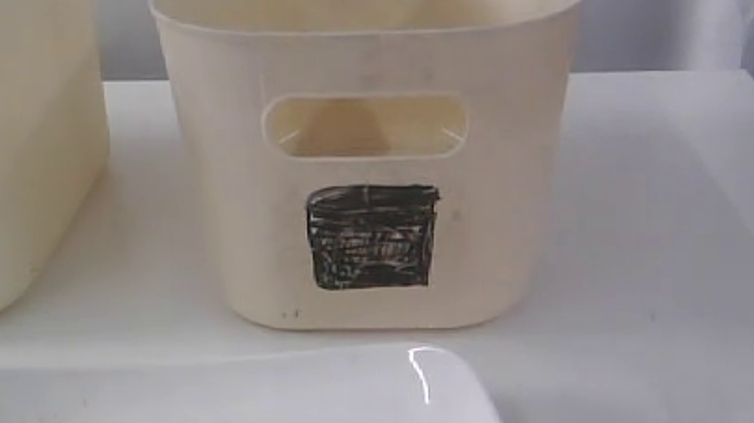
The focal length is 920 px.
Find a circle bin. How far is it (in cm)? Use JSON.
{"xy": [371, 125], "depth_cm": 61.6}
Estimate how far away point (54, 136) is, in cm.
50.8
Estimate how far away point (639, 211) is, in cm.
53.6
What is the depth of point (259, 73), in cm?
34.0
